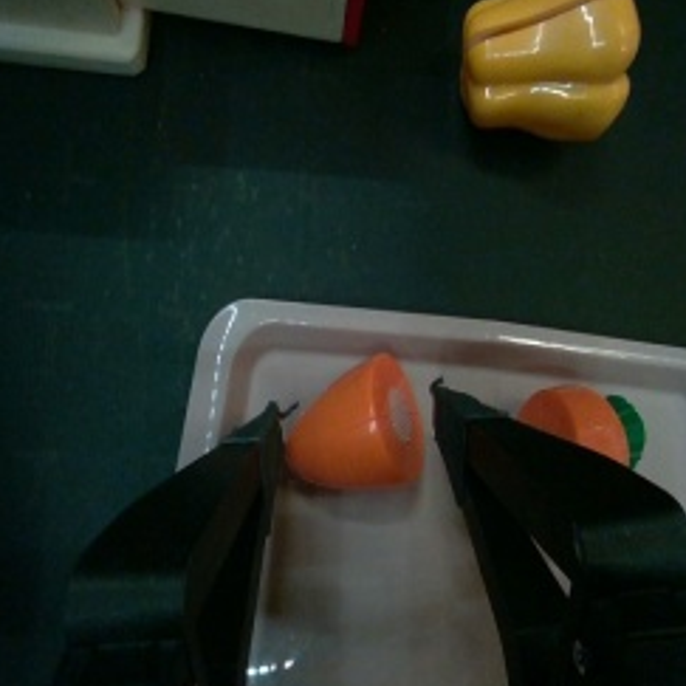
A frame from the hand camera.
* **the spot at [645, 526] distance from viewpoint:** 7.2cm
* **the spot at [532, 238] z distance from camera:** 18.4cm
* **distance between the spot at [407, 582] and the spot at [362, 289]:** 8.5cm
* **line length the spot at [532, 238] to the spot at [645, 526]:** 12.8cm
